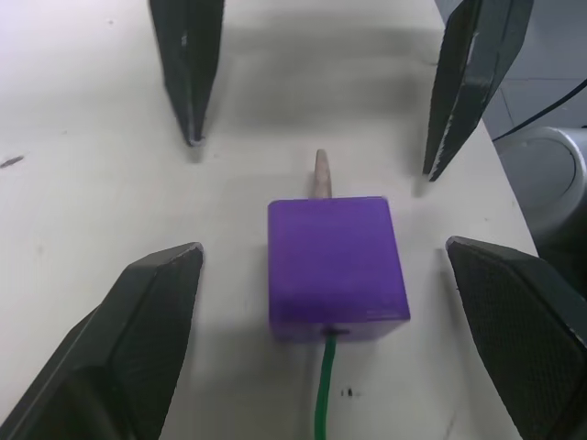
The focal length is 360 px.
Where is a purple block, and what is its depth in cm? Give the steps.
Pixel: (335, 270)
Endpoints: (269, 271), (400, 267)
Apparent size = √((400 − 269)² + (271 − 267)²) = 131 px
Physical size ≈ 2.9 cm
Depth = focal length × physical size ÷ apparent size = 360 × 2.9 ÷ 131 = 8.0 cm
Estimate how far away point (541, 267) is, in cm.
7.0
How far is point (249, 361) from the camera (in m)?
0.094
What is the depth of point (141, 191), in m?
0.118
